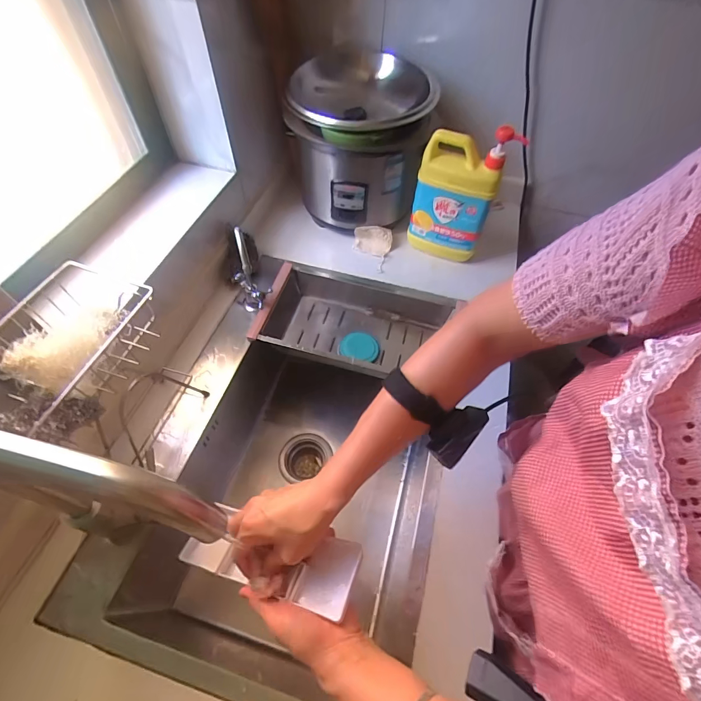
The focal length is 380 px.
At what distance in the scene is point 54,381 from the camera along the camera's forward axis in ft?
1.12

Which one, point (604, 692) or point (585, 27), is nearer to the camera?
point (604, 692)

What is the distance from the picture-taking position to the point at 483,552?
51.5cm

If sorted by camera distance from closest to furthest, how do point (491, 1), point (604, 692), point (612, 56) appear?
point (604, 692)
point (491, 1)
point (612, 56)

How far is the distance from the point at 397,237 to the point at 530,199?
1.129ft

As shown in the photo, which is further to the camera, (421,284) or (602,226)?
(421,284)

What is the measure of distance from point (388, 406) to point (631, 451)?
8.45 inches

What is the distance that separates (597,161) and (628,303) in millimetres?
895

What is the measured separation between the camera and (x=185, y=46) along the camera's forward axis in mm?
561

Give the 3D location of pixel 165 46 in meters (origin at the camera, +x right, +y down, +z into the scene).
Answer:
(-0.279, -0.459, 0.570)

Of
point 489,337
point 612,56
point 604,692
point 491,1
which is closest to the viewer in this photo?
point 604,692

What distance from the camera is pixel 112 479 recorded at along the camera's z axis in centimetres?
21.3

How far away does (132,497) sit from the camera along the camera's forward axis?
21.2 centimetres

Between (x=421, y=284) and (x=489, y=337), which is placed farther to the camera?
(x=421, y=284)

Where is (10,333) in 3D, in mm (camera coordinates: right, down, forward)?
(-319, -16, 353)

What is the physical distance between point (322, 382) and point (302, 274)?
0.991 ft

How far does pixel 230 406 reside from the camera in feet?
3.33

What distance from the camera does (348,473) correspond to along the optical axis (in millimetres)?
386

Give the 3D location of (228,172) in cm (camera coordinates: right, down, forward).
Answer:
(-24.4, -35.7, 75.7)

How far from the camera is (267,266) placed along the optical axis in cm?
85.8

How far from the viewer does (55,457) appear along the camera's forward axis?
8.58 inches

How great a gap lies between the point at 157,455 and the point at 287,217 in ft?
1.81

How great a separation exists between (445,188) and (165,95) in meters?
0.52
